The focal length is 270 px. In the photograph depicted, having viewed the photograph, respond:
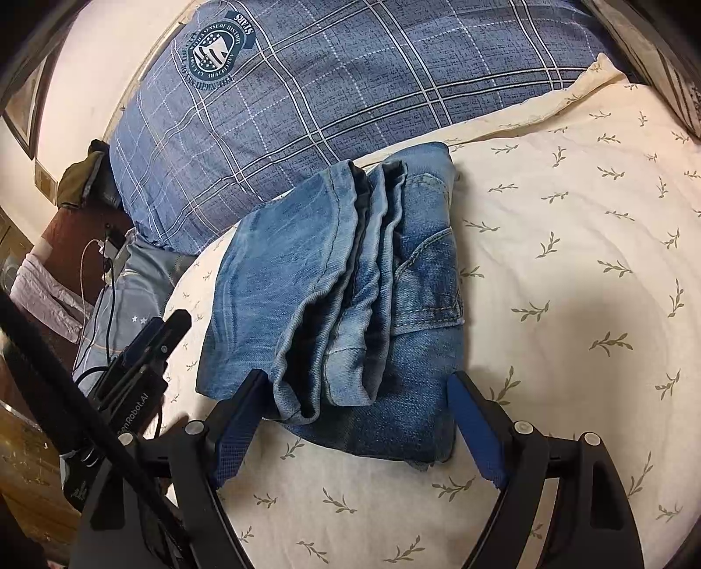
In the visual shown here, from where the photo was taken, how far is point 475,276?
15.0cm

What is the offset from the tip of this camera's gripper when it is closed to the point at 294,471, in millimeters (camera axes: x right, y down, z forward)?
(-40, 78, 19)

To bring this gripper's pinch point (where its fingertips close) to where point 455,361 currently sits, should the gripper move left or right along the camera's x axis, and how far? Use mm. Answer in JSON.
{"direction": "right", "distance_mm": 47}

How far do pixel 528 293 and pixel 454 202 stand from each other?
0.326 feet

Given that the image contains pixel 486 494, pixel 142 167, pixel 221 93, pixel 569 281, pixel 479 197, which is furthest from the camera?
pixel 142 167

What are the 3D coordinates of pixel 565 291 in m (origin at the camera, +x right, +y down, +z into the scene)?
(0.117, -0.004, 0.115)

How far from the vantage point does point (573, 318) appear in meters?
0.11

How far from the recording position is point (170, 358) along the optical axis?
33.1 centimetres

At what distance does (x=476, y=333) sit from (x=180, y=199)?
53.5cm

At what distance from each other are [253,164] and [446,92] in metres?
0.28

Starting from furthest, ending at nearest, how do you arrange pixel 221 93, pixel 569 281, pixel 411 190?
pixel 221 93
pixel 411 190
pixel 569 281

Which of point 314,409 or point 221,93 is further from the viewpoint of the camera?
point 221,93

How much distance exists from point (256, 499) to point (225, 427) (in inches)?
5.36

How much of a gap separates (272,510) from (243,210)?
1.357 feet

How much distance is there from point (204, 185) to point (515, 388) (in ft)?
1.64

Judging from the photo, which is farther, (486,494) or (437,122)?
(437,122)

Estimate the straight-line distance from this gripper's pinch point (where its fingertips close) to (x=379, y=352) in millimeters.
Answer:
22

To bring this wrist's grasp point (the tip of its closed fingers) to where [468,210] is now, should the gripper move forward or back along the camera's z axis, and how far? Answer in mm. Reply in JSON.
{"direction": "forward", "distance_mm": 52}

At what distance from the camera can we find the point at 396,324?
0.397ft

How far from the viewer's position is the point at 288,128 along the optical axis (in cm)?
29.7

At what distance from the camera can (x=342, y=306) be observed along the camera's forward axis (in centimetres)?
12.5

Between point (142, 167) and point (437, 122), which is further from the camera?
point (142, 167)

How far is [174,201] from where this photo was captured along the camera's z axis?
0.42 meters

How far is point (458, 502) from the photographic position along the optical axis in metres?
0.10

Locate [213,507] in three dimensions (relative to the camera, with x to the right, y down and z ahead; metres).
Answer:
(-0.032, 0.048, 0.042)

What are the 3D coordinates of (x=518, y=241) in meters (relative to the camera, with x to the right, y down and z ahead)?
(0.106, -0.037, 0.147)

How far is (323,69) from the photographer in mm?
235
